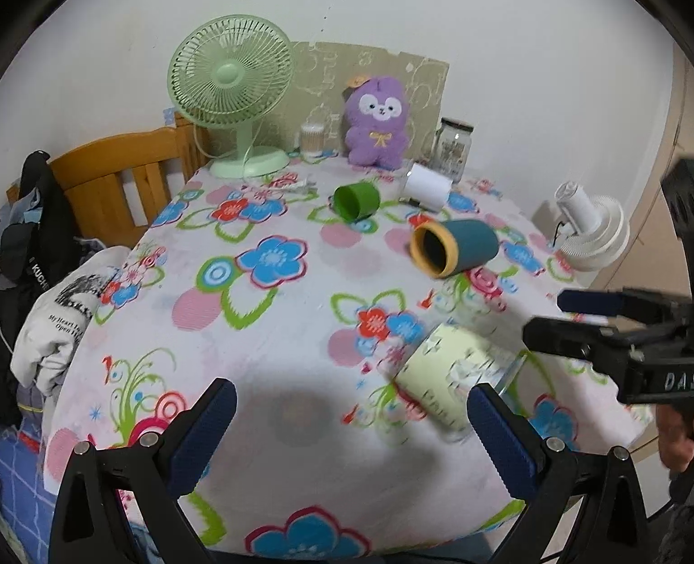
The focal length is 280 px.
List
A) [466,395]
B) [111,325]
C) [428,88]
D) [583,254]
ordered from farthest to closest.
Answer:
[583,254]
[428,88]
[111,325]
[466,395]

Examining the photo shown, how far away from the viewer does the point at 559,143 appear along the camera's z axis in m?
0.601

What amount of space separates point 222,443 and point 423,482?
0.146m

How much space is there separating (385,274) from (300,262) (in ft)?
0.318

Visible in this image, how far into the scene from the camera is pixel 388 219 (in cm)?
40.0

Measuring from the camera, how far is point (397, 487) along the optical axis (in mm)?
150

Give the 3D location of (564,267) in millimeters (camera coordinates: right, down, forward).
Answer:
(379, -33, 378)

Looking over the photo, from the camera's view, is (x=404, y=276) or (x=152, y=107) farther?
(x=152, y=107)

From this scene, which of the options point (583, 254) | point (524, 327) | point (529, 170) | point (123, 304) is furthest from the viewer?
point (529, 170)

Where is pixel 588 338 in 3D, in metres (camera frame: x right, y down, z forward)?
(0.110, 0.023, 0.089)

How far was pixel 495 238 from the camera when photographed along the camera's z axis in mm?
319

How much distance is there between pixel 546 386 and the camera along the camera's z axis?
212 millimetres

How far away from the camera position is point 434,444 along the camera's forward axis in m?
0.174

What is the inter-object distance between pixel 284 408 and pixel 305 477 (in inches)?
2.18

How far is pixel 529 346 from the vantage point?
0.121 m

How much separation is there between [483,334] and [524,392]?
0.075 meters

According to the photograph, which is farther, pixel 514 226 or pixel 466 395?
pixel 514 226

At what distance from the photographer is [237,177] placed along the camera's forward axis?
48.6 cm

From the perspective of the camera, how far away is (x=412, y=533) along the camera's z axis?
123 millimetres

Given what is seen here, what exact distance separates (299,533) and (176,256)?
0.324m

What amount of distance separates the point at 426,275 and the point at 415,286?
0.090ft

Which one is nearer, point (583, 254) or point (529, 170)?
point (583, 254)

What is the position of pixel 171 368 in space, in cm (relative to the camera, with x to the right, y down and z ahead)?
(-15.2, 7.2, 19.7)
